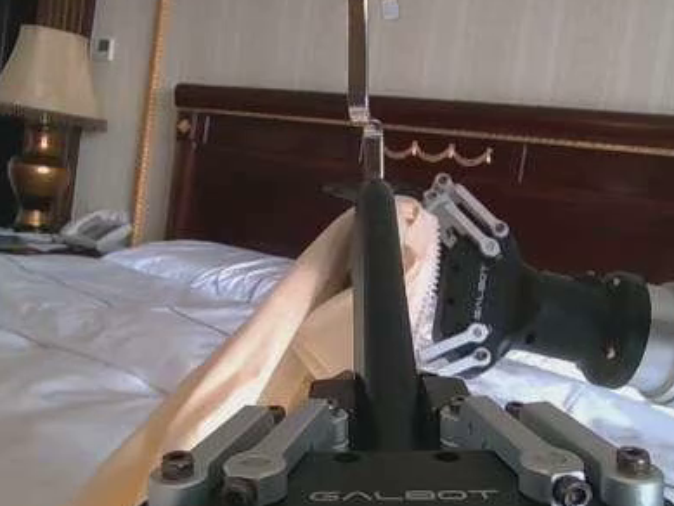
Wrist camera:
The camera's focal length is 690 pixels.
depth of the spot at pixel column 182, row 186 - 2.33 m.
depth of the spot at pixel column 667, row 191 - 1.58 m.
depth of the spot at pixel column 66, row 198 - 2.71 m.
depth of the spot at pixel column 617, row 181 - 1.63 m.
depth of the spot at pixel column 108, row 295 - 1.36 m.
depth of the spot at pixel column 45, row 267 - 1.48 m.
lens-to-spot at pixel column 136, row 38 distance - 2.54 m.
